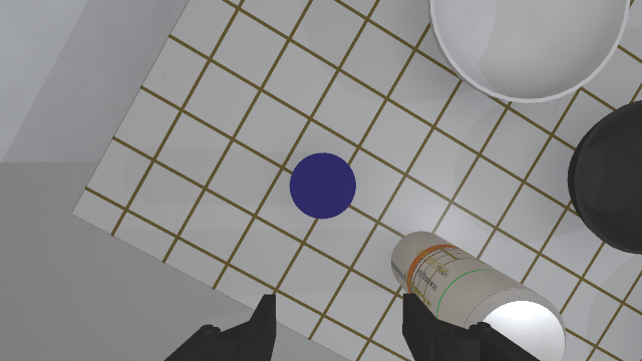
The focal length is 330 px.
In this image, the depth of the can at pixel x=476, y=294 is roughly 16.3 centimetres.
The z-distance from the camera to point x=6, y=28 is 25.1 centimetres.
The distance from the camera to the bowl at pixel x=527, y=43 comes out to 27.7 centimetres.
